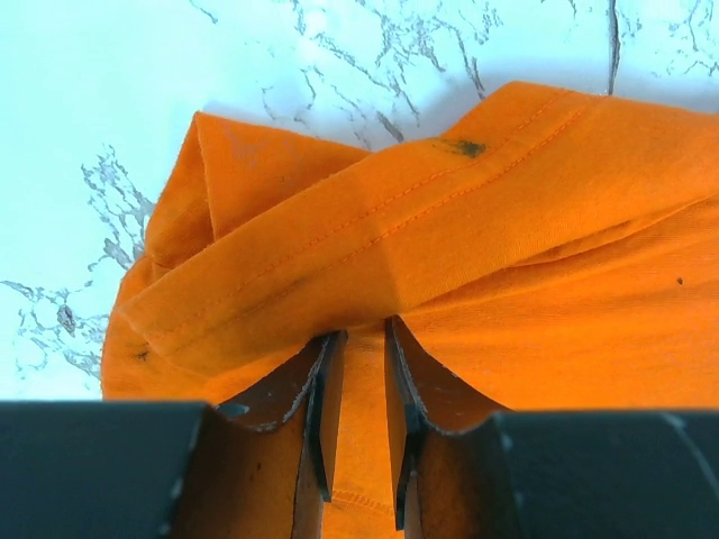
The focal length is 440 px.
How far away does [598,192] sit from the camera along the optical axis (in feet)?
0.382

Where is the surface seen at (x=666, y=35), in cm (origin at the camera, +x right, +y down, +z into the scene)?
(9.0, -7.0, 13.0)

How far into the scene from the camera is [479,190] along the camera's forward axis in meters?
0.117

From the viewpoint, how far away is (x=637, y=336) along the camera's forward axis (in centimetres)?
15.3

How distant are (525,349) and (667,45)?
0.339ft

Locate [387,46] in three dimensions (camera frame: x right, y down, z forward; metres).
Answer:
(0.006, -0.062, 0.122)

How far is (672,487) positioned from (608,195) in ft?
0.339

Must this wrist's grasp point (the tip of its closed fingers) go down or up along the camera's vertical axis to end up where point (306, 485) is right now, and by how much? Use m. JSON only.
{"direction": "down", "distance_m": 0.023}

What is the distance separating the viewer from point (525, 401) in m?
0.162

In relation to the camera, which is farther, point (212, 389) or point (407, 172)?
point (212, 389)

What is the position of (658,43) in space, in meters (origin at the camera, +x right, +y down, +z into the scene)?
(0.088, -0.068, 0.131)

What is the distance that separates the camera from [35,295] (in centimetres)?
13.4

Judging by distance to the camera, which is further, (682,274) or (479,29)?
(682,274)

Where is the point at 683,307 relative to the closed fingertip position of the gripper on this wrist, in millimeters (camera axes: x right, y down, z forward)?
(112, -6, 2)

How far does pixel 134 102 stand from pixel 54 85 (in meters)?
0.020

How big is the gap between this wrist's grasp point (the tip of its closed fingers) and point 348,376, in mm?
18

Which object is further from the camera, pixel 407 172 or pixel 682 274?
pixel 682 274

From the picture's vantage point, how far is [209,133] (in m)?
0.119

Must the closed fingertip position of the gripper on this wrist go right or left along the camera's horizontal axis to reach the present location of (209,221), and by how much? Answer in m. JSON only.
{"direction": "left", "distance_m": 0.043}

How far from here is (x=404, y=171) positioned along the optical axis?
0.116 metres

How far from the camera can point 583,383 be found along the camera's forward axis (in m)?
0.159

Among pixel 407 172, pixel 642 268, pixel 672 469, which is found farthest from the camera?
pixel 642 268

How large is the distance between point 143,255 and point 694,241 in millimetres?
174

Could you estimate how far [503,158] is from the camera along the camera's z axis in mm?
116

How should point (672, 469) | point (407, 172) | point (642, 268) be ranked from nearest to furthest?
point (672, 469), point (407, 172), point (642, 268)

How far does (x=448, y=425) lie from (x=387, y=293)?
0.061 m

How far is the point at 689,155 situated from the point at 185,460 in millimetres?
140
